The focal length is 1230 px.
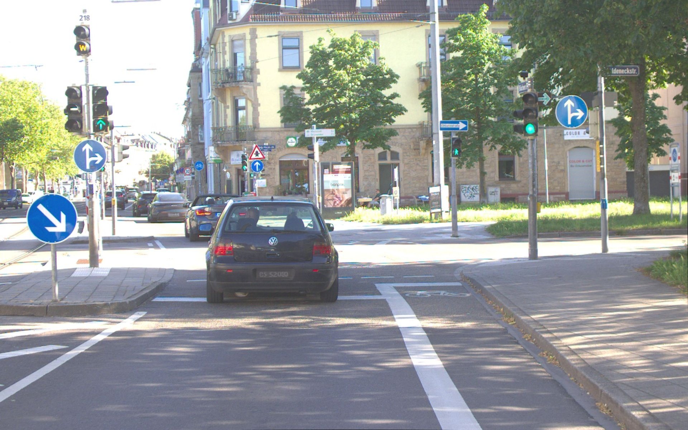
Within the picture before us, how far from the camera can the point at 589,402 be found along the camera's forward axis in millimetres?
8785

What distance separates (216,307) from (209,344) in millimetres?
3655

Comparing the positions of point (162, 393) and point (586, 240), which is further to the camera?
point (586, 240)

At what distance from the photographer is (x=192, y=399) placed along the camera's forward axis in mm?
8791

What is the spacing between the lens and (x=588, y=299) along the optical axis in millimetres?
14920

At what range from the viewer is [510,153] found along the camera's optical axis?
75.3 m

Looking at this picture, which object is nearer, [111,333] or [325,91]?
[111,333]

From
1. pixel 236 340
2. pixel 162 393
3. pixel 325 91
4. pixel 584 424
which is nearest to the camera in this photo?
pixel 584 424

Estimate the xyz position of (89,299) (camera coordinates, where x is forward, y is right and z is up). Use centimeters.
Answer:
(1493, -306, -107)

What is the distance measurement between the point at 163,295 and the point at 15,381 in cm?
709

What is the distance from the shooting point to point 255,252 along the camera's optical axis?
14931 millimetres

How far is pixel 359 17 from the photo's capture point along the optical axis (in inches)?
2909

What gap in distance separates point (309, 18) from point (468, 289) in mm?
57024

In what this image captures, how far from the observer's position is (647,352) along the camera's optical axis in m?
10.4

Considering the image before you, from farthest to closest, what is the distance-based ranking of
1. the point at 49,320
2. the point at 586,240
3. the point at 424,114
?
the point at 424,114 > the point at 586,240 > the point at 49,320

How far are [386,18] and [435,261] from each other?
52.0 metres

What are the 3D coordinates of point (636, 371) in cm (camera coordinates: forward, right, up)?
(956, 230, -124)

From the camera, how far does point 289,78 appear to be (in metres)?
73.9

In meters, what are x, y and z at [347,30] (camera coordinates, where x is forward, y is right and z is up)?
(74.13, 0.34, 10.82)

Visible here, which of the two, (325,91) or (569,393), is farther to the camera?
(325,91)

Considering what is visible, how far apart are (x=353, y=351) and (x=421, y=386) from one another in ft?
5.77

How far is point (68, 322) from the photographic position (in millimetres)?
13732

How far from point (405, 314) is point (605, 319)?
8.80 ft
